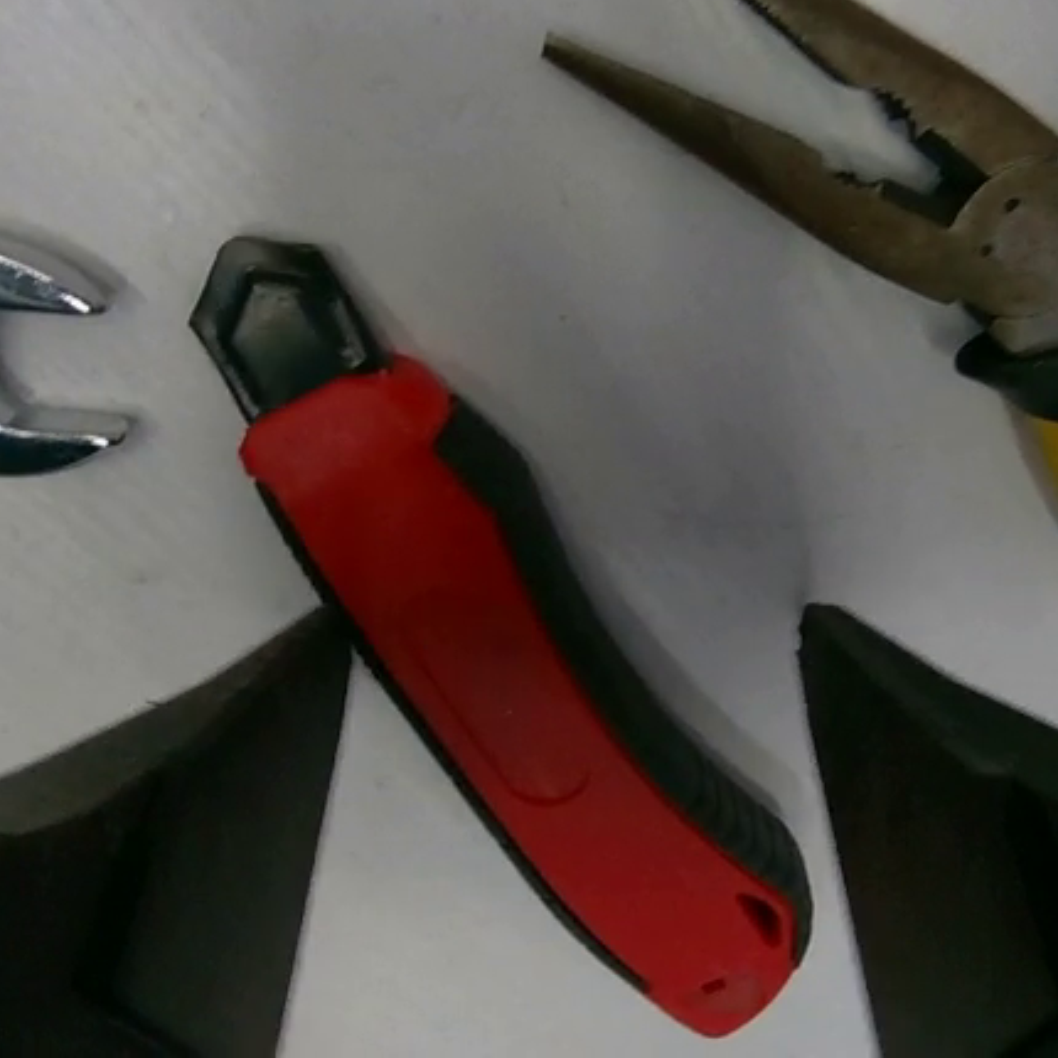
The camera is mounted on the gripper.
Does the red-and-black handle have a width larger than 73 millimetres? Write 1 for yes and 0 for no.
0
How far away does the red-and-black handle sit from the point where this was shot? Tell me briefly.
125 millimetres, roughly.
